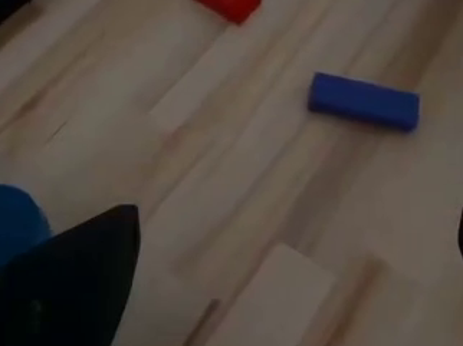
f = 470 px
Sideways, where's the blue bar at (x=363, y=101) compared to the fingertips?

5.8 cm to the right.

Would moving the gripper 9 cm in its pointing direction leave it still before the blue bar at (x=363, y=101)? Reply YES or NO.

YES.

